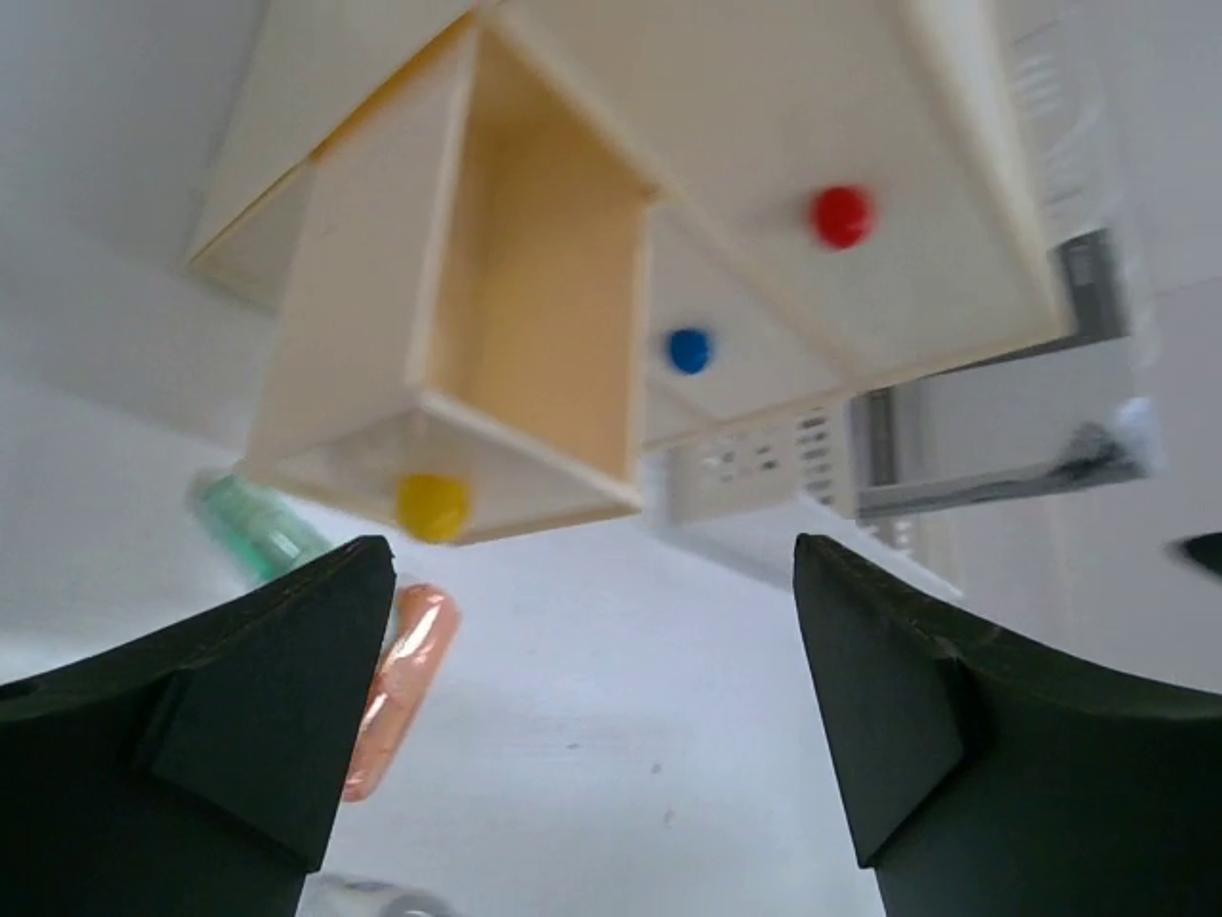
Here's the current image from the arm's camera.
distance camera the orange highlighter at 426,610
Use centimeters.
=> It's roughly 30.1 centimeters from the lens.
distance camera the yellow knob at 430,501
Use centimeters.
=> It's roughly 18.3 centimeters from the lens.
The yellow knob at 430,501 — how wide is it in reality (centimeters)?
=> About 1.8 centimeters across.
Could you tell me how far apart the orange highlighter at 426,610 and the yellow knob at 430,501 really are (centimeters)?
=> I get 13.2 centimeters.
